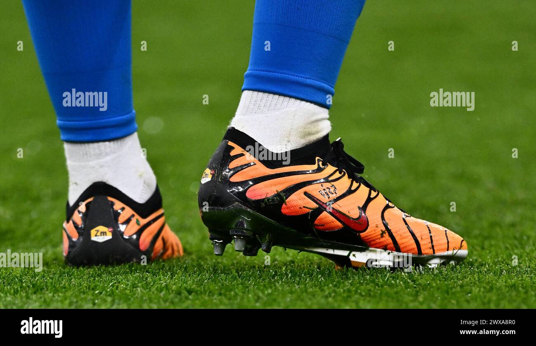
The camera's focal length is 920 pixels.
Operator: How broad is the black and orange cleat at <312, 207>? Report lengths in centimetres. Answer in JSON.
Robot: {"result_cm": 11.8}
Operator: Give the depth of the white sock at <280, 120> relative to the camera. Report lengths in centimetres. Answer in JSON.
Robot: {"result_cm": 93.0}
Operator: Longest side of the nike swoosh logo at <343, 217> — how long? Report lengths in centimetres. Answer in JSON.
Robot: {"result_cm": 7.5}
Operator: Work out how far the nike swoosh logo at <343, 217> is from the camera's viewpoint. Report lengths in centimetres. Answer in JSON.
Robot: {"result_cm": 94.7}
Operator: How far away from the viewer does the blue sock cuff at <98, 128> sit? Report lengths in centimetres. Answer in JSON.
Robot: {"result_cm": 104.5}
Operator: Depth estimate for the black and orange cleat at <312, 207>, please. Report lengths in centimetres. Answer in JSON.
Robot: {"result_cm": 93.9}
